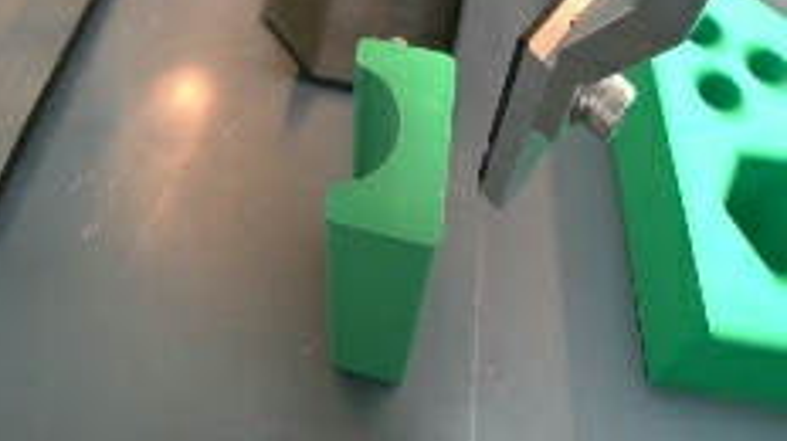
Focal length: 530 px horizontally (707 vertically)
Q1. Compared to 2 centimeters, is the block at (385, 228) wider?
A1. Yes

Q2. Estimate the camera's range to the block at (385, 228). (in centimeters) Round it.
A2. ~16 centimeters

